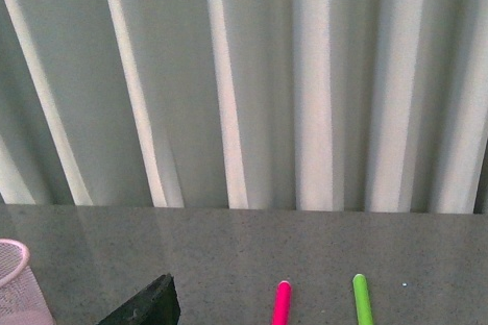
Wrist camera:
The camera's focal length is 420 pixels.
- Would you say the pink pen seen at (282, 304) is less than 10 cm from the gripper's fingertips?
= No
